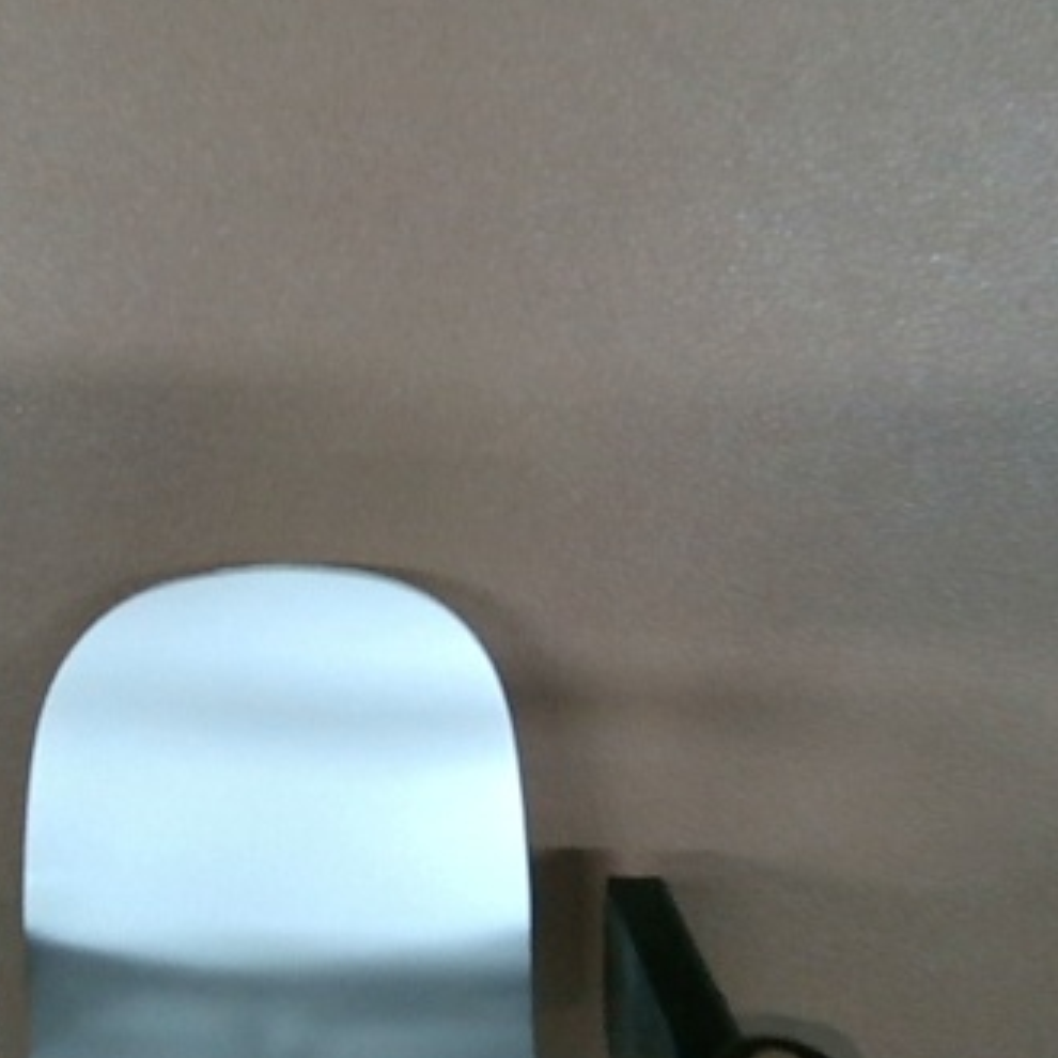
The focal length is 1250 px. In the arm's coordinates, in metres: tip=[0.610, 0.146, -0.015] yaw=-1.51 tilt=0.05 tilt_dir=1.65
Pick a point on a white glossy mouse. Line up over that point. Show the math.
White glossy mouse: pixel (277, 860)
Going straight down, the gripper lands at: (297, 922)
Gap right in the image ≈ 0.000 m
Gap up in the image ≈ 0.018 m
Image right, in the arm's axes = (cos(yaw), sin(yaw)) = (cos(-1.51), sin(-1.51)) = (0.061, -0.998)
Image up, in the arm's axes = (-sin(yaw), cos(yaw)) = (0.998, 0.061)
Move = gap right × image right + gap up × image up = 0.000 × (0.061, -0.998) + 0.018 × (0.998, 0.061) = (0.018, 0.001) m
Target = tip + move = (0.610, 0.146) + (0.018, 0.001) = (0.628, 0.147) m
Distance to move = √(0.018² + 0.001²) = 0.018 m
Lined up before the move (within 0.02 m)? 0.018 < 0.02, so yes
